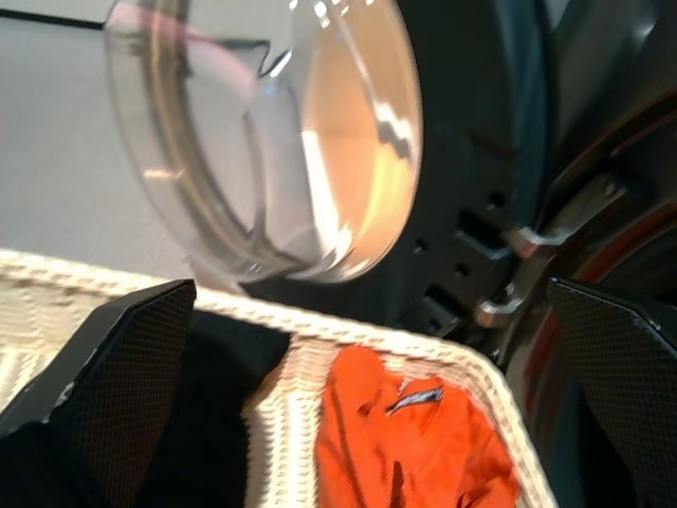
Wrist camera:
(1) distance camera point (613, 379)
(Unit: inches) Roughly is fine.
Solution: It's roughly 3 in from the lens.
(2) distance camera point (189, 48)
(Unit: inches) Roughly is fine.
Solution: It's roughly 13 in from the lens.
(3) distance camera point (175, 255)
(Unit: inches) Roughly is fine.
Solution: It's roughly 32 in from the lens.
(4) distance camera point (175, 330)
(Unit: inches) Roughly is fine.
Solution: It's roughly 4 in from the lens.
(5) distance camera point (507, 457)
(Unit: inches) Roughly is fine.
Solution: It's roughly 10 in from the lens.
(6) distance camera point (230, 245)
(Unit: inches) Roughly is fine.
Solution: It's roughly 15 in from the lens.
